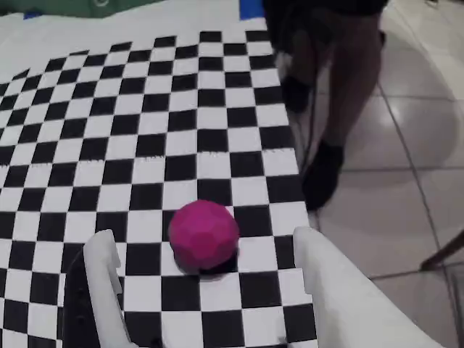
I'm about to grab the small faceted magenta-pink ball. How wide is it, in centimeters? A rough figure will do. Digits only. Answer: 3
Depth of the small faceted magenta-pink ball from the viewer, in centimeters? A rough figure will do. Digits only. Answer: 18
